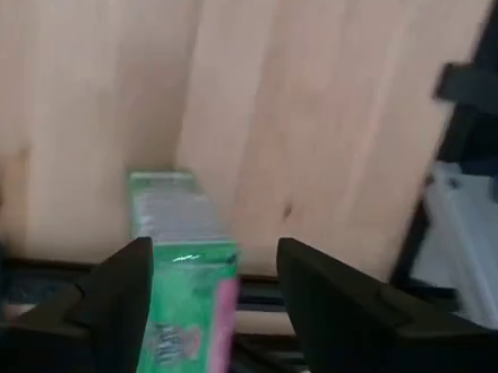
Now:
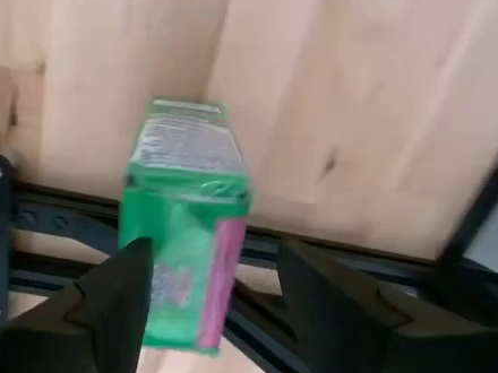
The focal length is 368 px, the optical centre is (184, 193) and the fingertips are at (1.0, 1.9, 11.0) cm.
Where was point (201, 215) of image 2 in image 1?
[196, 279]
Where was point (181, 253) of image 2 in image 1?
[187, 315]
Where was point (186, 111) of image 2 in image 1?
[163, 182]
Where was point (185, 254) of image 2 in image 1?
[190, 315]
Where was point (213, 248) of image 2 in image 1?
[212, 307]
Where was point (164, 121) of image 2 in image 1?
[150, 197]
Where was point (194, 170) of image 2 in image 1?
[185, 242]
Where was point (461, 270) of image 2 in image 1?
[411, 288]
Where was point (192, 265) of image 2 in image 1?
[197, 323]
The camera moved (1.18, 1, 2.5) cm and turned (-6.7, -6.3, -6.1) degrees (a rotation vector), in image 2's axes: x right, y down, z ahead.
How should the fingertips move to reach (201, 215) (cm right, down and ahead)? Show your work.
Same point in image 1: (196, 279)
Lens distortion: small
With the camera's turn undone = (196, 279) rotated by (6.7, 6.3, 6.1) degrees = (229, 238)
Disparity in x = 229 - 201 = 28 px
Pixels from centre = 229 - 184 = 45 px
Depth = (focal length · move right - pixels from centre · move ahead) / disparity = (368 · 1.18 - 45 · 2.5) / 28 = (434.24 - 112.5) / 28 = 321.74 / 28 = 11.5 cm
Right of the camera = (x - centre x) · depth / focal length = (201 - 184) · 11.5 / 368 = 0.5 cm
Down from the camera = (y - centre y) · depth / focal length = (215 - 193) · 11.5 / 368 = 0.7 cm
Offset = (right, down, depth) - fingertips = (0.5, 0.7, 11.5) - (1.0, 1.9, 11.0) = (-0.5, -1.2, 0.5) cm
Would closing now pinch that exact spot? maybe
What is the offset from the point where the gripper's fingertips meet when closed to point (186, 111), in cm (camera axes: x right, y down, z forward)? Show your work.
Same point in image 1: (163, 182)
Lens distortion: small
With the camera's turn undone = (163, 182) rotated by (6.7, 6.3, 6.1) degrees = (207, 139)
Disparity in y = 139 - 111 = 28 px
Pixels from centre = 139 - 193 = -54 px
Depth = (focal length · move down - pixels from centre · move ahead) / disparity = (368 · 1 - (-54) · 2.5) / 28 = (368 - (-135)) / 28 = 503 / 28 = 18.0 cm
Right of the camera = (x - centre x) · depth / focal length = (186 - 184) · 18.0 / 368 = 0.1 cm
Down from the camera = (y - centre y) · depth / focal length = (111 - 193) · 18.0 / 368 = -4.0 cm
Offset = (right, down, depth) - fingertips = (0.1, -4.0, 18.0) - (1.0, 1.9, 11.0) = (-0.9, -5.9, 7.0) cm
Would closing now pinch that exact spot? no
